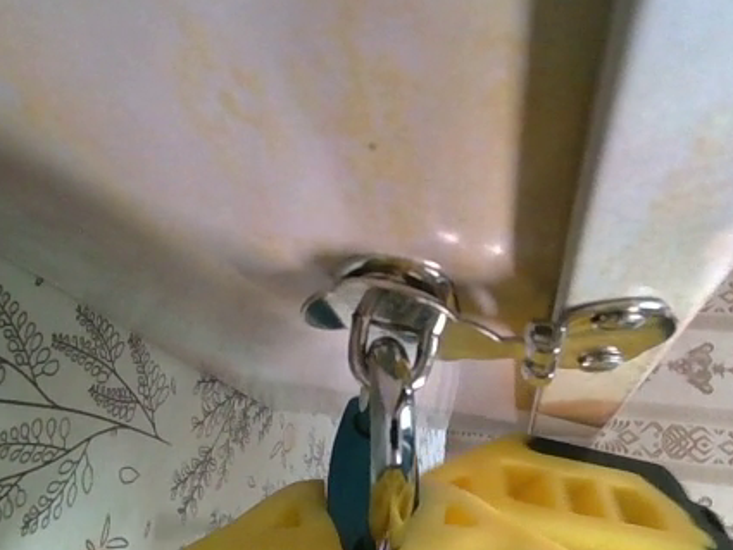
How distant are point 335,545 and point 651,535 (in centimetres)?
8.0

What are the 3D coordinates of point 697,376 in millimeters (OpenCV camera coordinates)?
(311, 96, 634)

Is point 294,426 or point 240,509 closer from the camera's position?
point 240,509

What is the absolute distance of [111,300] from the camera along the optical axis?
10.3 centimetres

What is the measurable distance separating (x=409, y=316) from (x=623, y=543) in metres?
0.078

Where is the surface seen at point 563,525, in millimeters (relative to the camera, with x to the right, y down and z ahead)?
(36, 46, 124)

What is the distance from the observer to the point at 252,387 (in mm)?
157

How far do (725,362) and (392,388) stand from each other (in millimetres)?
649

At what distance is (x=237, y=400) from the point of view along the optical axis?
6.50 inches

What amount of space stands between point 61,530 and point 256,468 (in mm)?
80

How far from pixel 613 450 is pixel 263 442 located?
53.6cm

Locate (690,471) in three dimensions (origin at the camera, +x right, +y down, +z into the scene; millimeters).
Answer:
(297, 180, 616)

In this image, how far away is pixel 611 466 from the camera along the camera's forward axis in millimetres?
145

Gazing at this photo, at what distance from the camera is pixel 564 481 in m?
0.136

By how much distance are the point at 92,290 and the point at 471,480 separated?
3.02 inches

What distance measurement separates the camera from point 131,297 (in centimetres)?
10.1

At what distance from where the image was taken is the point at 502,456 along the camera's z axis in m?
0.137

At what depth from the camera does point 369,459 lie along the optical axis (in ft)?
0.263

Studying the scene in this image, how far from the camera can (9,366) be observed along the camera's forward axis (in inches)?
3.59
